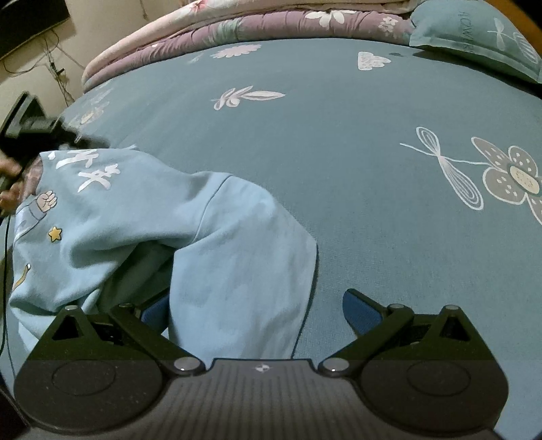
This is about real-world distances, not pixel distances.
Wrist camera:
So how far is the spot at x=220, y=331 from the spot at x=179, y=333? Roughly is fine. I get 23 millimeters.
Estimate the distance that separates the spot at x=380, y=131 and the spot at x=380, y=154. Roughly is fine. They're about 44 millimeters apart.
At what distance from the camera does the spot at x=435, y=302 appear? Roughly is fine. The spot at x=435, y=302 sits about 129 millimeters away.
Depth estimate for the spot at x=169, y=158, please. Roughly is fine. I'd say 282 millimeters.
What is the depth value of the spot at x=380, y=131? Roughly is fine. Roughly 239 millimeters from the viewpoint.
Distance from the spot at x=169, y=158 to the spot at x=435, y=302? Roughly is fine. My estimate is 303 millimeters.
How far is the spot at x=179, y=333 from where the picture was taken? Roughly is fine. Somewhere near 122 millimeters.
